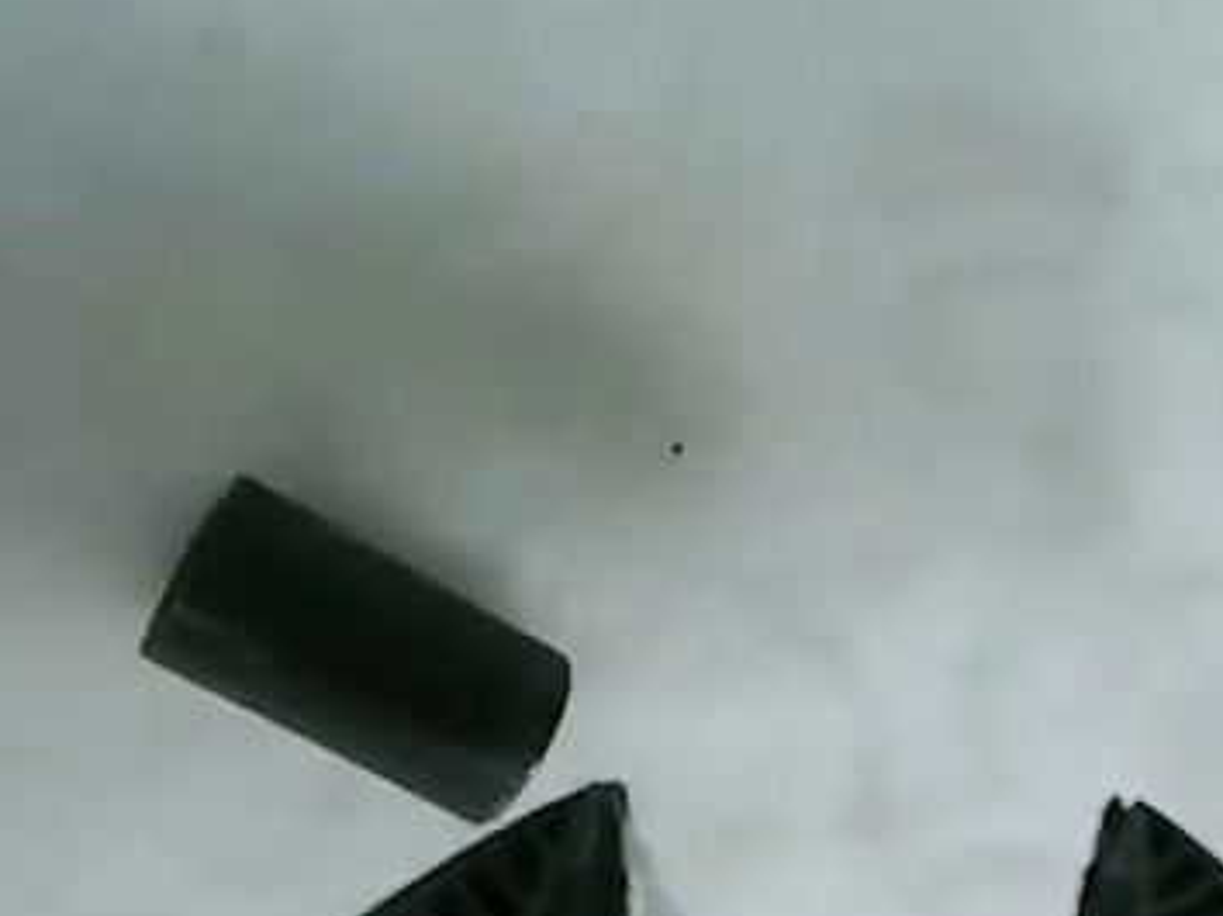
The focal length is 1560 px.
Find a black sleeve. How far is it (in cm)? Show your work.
Location: (361, 651)
Opposite edges: (180, 559), (547, 745)
Apparent size = sqrt((547 - 180)**2 + (745 - 559)**2) = 411 px
Real size ~ 3.3 cm
Distance = focal length * real size / apparent size = 1560 * 3.3 / 411 = 12.5 cm
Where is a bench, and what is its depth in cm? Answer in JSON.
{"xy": [723, 167], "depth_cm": 14.6}
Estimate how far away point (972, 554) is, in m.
0.16
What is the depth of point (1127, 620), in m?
0.17
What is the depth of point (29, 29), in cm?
12.5
